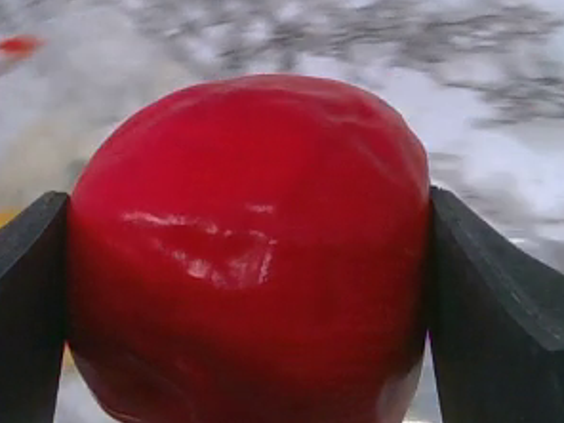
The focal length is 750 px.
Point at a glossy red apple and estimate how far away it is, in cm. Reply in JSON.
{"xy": [248, 269], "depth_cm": 11.5}
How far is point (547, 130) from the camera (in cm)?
35.9
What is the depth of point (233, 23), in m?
0.48
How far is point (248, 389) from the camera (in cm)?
11.7
